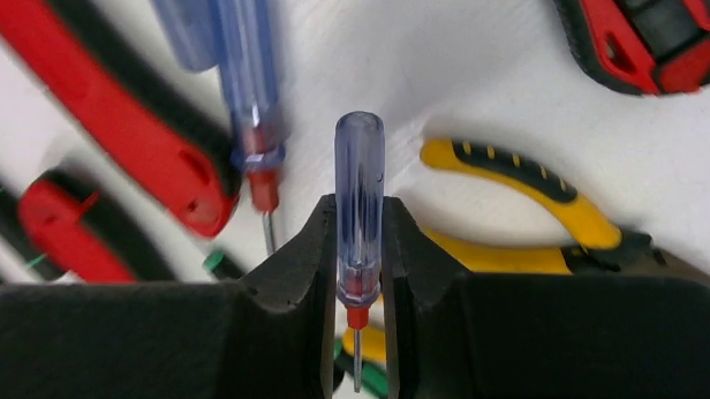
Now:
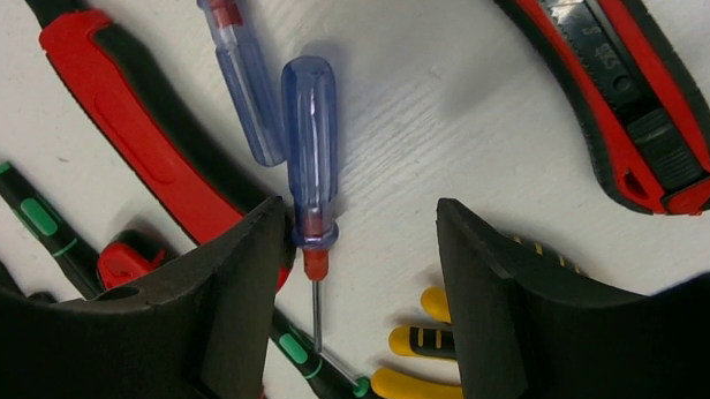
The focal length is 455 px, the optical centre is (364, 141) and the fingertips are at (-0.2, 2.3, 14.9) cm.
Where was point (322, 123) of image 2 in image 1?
[247, 7]
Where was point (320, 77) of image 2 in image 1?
out of view
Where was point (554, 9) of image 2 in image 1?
out of view
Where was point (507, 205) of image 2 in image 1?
[476, 110]
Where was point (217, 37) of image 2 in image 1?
out of view
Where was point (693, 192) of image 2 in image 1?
[688, 59]
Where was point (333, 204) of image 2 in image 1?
[275, 114]
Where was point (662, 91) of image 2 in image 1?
out of view
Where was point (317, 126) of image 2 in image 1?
[242, 11]
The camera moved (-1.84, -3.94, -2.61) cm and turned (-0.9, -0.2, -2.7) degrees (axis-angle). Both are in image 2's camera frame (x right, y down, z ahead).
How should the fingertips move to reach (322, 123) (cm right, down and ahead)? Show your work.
In image 1: (247, 7)
Lens distortion: small
Without the rotation = (247, 7) rotated by (0.9, 0.2, 2.7) degrees = (255, -6)
Parallax in y = -6 − 123 = -129 px
Pixels from centre = -6 − 141 = -147 px
Depth = (focal length × move down − pixels from centre × move ahead) / parallax = (455 × (-3.94) − (-147) × (-2.61)) / (-129) = (-1792.7 − 383.67) / (-129) = -2176.37 / (-129) = 16.9 cm
Right of the camera = (x − centre x) × depth / focal length = (322 − 364) × 16.9 / 455 = -1.6 cm
Down from the camera = (y − centre y) × depth / focal length = (123 − 141) × 16.9 / 455 = -0.7 cm
From the fingertips = (right, down, depth) − fingertips = (-1.6, -0.7, 16.9) − (-0.2, 2.3, 14.9) = (-1.4, -3.0, 2.0) cm
Between the fingers? no
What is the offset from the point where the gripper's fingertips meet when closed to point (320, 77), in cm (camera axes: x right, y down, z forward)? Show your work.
In image 1: out of view, so can't triangulate
Depth ≈ 15.6 cm
Right of the camera = (x − centre x) × depth / focal length = (320 − 364) × 15.6 / 455 = -1.5 cm
Down from the camera = (y − centre y) × depth / focal length = (77 − 141) × 15.6 / 455 = -2.2 cm
From the fingertips = (right, down, depth) − fingertips = (-1.5, -2.2, 15.6) − (-0.2, 2.3, 14.9) = (-1.3, -4.5, 0.7) cm
Between the fingers? no
